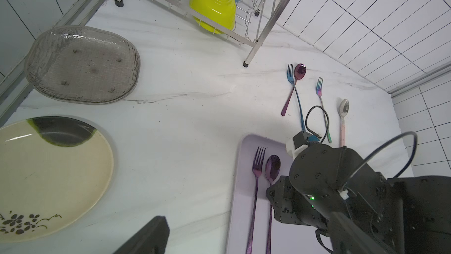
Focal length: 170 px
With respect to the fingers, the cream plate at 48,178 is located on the left.
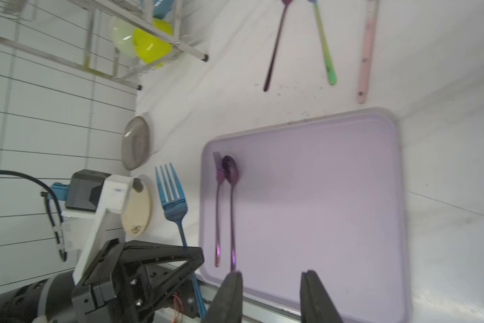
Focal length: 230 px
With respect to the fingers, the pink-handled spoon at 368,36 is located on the right.
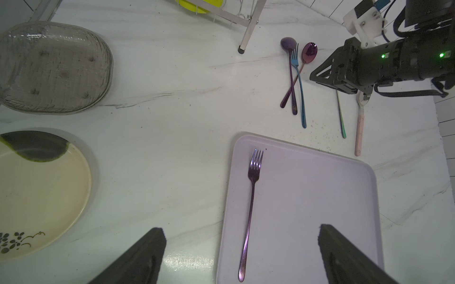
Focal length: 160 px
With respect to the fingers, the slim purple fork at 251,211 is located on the right.
